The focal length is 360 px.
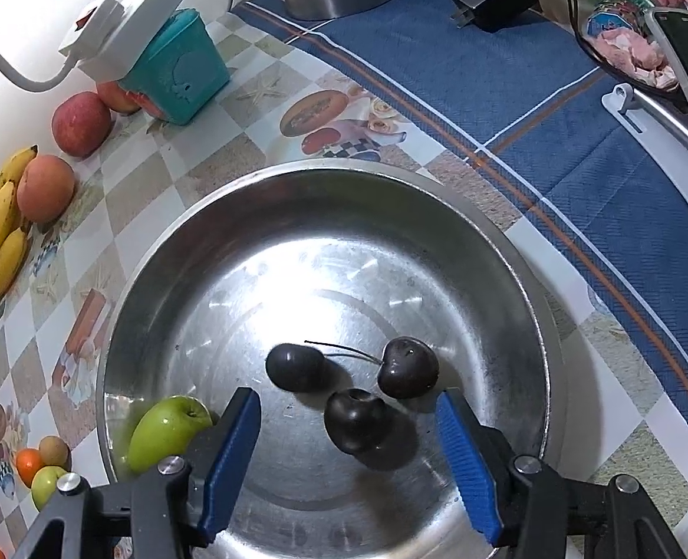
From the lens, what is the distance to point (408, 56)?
24.7cm

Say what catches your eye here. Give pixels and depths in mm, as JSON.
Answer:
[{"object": "blue cloth", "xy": [612, 144], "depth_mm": 181}, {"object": "steel bowl", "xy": [406, 227], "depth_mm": 178}, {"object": "green apple", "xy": [167, 430], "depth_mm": 150}]

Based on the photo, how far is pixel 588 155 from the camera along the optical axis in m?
0.182

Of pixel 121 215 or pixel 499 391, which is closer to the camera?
pixel 499 391

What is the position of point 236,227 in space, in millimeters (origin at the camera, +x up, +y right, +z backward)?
(30, -62, -201)

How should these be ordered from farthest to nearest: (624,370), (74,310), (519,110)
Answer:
(74,310) → (519,110) → (624,370)

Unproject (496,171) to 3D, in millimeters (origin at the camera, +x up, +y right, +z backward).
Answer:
(64, 88, -192)

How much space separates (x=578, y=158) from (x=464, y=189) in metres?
0.083

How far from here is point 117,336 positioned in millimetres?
181

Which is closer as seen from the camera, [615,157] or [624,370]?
[624,370]

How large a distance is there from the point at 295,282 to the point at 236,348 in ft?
0.161

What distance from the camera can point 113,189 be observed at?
0.906 feet

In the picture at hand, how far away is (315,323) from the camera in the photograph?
0.186m

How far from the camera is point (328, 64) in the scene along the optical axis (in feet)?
0.860

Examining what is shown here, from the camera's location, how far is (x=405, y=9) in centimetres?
27.9

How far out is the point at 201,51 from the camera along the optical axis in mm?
245

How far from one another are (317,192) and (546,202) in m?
0.128

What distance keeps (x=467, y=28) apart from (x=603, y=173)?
7.10 inches
